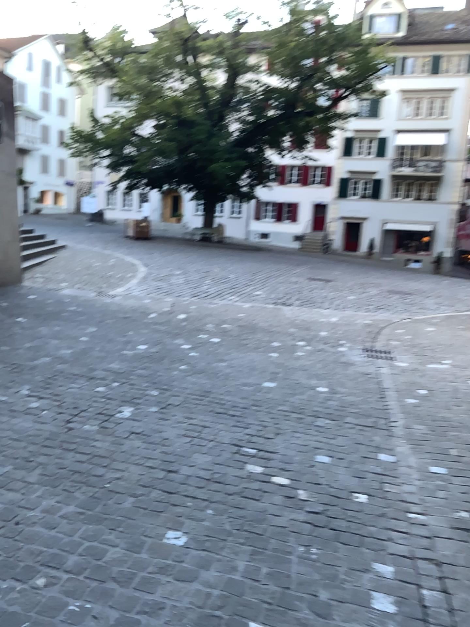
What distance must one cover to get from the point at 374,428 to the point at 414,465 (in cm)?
58

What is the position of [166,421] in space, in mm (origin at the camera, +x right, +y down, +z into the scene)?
(-462, 783, 3598)

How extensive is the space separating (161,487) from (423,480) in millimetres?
1541

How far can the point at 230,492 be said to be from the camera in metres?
2.72

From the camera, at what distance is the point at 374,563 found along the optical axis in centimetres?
227

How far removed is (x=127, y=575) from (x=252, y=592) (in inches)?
19.0

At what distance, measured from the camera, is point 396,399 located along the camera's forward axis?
457 centimetres

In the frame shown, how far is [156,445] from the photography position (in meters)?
3.19

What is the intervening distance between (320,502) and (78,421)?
1.66 metres

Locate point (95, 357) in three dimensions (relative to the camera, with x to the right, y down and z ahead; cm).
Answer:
(-128, 47, 485)

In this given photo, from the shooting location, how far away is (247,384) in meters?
4.51

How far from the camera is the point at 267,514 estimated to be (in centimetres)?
256

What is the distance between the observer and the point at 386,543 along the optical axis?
2.42m

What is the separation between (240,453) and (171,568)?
3.82 ft

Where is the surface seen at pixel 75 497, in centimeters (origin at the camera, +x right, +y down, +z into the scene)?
(-76, 92, 254)

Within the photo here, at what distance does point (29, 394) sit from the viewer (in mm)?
3879

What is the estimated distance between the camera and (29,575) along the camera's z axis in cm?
197
